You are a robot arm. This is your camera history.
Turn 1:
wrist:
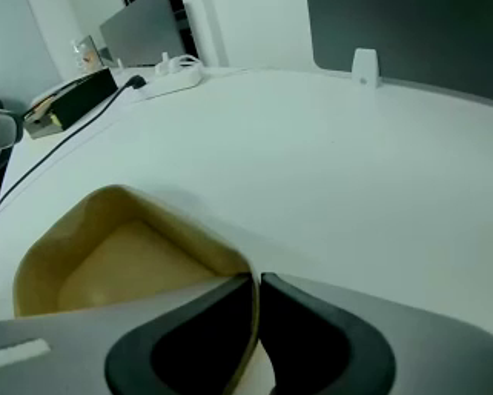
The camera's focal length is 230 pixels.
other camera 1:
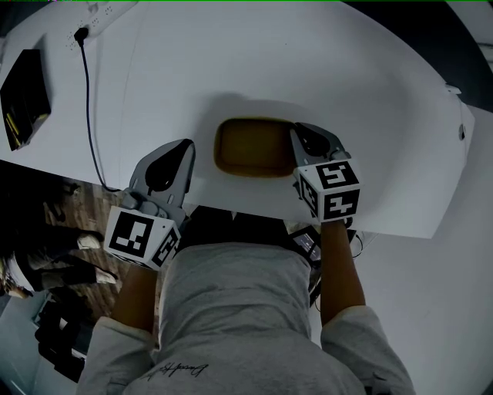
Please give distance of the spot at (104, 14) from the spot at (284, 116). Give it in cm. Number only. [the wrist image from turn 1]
183.1
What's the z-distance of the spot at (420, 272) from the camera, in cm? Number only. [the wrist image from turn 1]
13.1
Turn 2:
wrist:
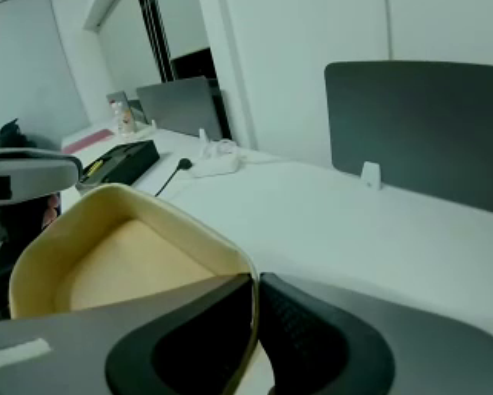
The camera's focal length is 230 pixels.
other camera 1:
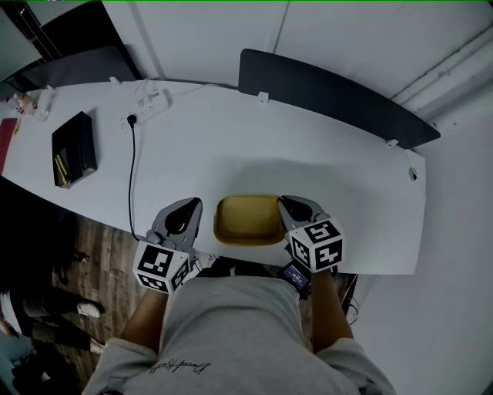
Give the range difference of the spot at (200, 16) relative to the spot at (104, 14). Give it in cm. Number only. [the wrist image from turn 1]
-66.3
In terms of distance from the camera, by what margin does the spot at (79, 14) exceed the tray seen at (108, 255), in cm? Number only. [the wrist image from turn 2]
148.3
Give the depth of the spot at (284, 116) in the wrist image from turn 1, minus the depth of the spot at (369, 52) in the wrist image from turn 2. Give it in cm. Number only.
-9.7
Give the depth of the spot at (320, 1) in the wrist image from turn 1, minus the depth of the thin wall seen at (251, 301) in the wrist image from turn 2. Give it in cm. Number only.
15.2
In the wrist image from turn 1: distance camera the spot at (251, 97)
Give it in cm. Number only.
36.5
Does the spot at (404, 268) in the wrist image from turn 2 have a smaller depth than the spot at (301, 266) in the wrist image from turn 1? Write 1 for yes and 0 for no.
0
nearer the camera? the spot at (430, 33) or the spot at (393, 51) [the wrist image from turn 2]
spot at (430, 33)
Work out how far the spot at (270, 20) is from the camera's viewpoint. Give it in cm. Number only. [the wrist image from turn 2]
50.4
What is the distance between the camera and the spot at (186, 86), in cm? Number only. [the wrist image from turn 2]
77.7
